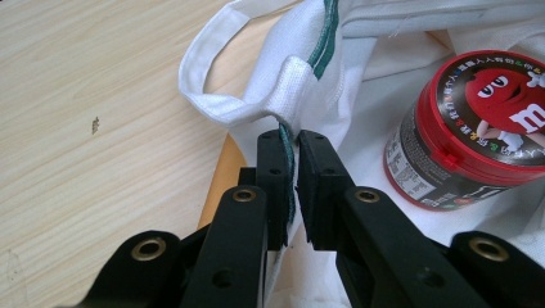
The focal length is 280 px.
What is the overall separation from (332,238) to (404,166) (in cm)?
9.6

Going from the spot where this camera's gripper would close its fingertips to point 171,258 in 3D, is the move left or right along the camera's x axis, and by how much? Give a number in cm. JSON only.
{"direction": "left", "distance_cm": 3.1}

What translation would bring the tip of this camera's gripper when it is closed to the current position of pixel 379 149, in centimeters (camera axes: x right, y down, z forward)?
(6.7, -1.1, 8.4)

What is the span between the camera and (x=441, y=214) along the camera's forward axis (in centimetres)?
17.6

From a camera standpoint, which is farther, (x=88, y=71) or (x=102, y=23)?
(x=102, y=23)

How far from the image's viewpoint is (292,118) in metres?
0.106

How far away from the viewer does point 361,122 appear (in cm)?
20.8

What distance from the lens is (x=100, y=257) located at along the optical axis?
18.5 cm

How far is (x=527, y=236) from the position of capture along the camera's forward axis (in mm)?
162

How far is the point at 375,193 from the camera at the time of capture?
0.076 m

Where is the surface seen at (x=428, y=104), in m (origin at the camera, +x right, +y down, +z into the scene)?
(0.072, -0.023, 0.129)

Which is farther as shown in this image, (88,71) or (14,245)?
(88,71)

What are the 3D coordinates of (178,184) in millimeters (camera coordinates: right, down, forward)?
(-68, 22, 202)

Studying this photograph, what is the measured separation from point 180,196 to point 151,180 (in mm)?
28

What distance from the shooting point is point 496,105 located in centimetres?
12.1

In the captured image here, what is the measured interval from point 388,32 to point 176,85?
17.0 cm

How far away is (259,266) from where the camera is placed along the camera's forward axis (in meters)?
0.054

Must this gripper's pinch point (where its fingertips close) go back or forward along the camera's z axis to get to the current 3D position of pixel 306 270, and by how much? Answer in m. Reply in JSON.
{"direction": "forward", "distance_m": 0.057}

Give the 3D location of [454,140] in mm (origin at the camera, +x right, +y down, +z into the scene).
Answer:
(78, -6, 119)

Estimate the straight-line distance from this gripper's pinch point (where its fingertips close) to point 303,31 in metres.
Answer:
0.071

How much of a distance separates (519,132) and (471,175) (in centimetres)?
2.5

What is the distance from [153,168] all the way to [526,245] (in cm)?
24.4

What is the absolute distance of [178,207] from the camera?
19.5cm

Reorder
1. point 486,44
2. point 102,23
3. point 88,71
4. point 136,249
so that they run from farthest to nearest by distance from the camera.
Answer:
point 102,23
point 88,71
point 486,44
point 136,249

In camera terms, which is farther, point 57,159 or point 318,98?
point 57,159

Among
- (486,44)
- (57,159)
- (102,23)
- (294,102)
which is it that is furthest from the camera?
(102,23)

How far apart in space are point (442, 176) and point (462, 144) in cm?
2.4
